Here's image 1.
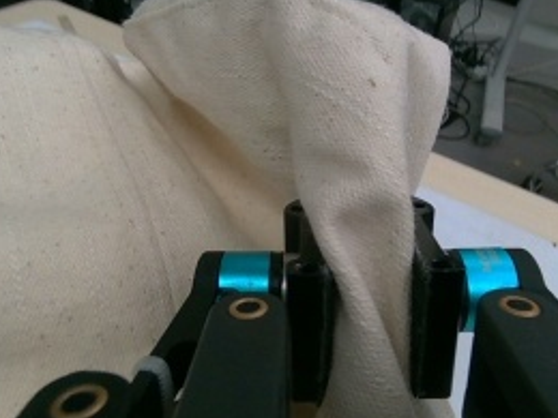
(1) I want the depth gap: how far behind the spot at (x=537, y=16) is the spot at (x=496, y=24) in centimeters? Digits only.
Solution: 67.3
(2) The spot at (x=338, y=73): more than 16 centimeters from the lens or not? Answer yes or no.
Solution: No
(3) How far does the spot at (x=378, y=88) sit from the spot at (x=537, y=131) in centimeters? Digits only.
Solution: 182.7
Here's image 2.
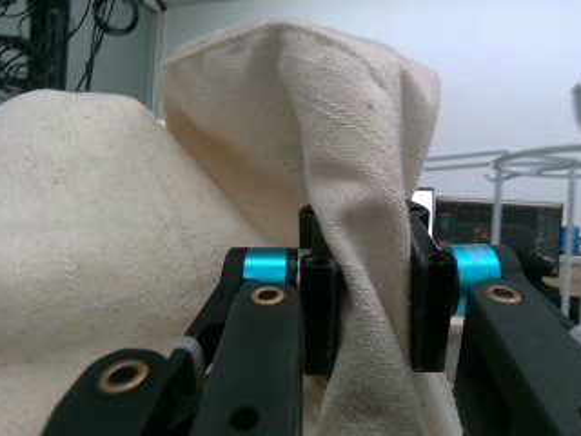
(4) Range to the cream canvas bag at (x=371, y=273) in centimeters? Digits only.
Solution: 8.6
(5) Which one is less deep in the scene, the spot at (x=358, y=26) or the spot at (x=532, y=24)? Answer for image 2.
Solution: spot at (x=532, y=24)
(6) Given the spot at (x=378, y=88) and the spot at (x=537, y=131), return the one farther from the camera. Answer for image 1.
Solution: spot at (x=537, y=131)
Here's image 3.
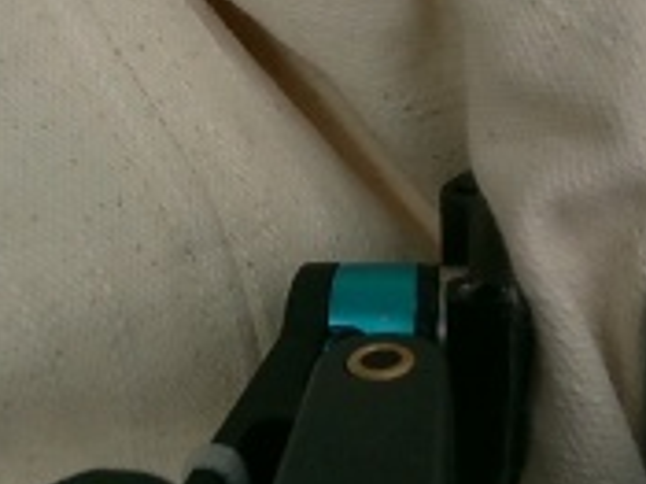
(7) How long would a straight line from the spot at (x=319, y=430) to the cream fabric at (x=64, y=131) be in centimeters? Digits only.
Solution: 7.2
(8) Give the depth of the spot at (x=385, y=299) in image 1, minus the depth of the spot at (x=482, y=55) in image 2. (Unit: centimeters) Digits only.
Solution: -280.4
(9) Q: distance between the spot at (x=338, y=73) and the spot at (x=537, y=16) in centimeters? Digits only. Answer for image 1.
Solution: 187.3
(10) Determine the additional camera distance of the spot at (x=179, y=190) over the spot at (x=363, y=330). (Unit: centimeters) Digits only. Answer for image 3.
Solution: 3.1
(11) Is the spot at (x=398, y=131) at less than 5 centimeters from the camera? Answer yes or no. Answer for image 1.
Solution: No
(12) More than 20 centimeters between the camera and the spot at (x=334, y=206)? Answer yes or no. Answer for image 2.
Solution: No
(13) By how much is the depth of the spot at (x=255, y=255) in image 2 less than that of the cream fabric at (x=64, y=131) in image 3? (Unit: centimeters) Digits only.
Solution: 3.1
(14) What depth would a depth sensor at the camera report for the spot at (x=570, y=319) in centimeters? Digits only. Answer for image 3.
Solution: 8.1
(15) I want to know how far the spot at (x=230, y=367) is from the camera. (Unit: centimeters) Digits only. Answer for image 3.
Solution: 11.6
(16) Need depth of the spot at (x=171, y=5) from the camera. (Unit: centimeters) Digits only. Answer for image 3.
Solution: 12.6
